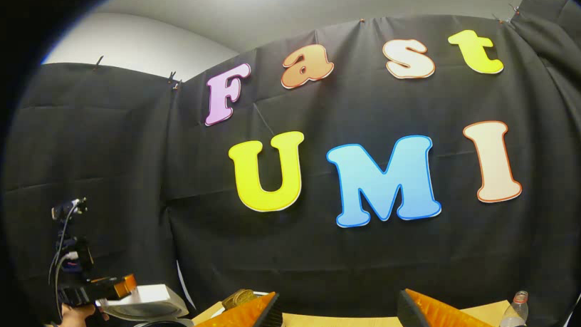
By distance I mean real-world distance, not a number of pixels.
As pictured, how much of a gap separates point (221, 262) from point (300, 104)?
80.8cm

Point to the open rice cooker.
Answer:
[146,308]

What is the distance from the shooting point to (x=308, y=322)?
601 mm

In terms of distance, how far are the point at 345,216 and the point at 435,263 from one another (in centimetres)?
35.9

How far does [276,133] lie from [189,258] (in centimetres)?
78.5

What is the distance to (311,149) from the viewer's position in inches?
31.75

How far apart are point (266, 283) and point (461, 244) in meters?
0.753

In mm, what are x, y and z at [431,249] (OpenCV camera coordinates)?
(443, 303, 576)

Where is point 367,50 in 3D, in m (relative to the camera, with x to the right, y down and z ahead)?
(0.273, -0.534, 0.796)

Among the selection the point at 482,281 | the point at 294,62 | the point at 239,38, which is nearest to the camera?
the point at 482,281

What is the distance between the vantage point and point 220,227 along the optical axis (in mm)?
909

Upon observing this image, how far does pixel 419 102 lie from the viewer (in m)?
0.681

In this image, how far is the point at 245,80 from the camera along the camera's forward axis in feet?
3.255

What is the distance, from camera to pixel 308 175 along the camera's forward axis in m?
0.794

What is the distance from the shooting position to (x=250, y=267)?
0.836 meters

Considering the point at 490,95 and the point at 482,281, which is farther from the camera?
the point at 490,95

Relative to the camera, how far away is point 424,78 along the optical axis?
689 mm

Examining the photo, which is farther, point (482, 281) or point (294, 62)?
point (294, 62)

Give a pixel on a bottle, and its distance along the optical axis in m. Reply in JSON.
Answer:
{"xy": [517, 312], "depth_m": 0.168}
